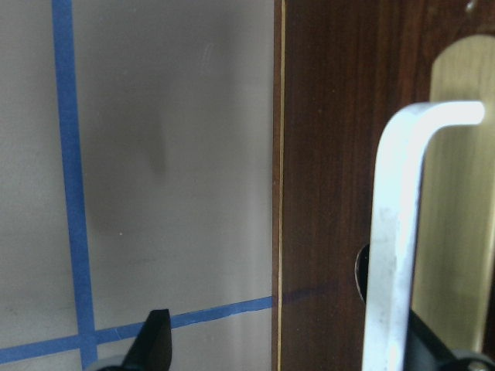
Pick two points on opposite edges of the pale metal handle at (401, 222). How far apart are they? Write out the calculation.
Actual size ≈ 8.4 cm
Edge pixels: (364, 337), (440, 103)
Size in pixels = √((440 - 364)² + (337 - 103)²) = 246 px
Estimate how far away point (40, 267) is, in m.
0.22
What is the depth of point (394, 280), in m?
0.12
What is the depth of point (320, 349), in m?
0.23
